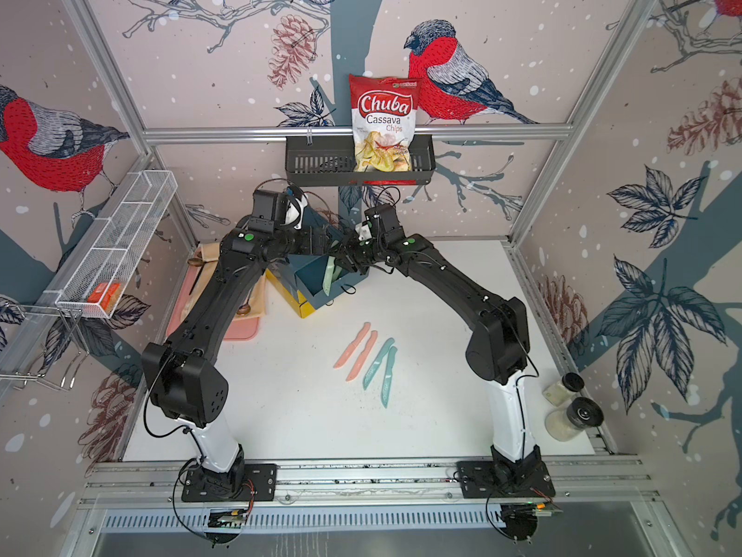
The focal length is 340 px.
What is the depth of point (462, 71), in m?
0.864
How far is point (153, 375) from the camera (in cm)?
45.8
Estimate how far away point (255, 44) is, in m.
0.812
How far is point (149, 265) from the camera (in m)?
1.010
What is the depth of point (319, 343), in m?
0.969
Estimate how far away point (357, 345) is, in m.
0.965
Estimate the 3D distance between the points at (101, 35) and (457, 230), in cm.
117.3
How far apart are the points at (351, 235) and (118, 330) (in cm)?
65.1
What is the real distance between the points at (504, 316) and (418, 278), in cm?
16.4
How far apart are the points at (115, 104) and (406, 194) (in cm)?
87.4
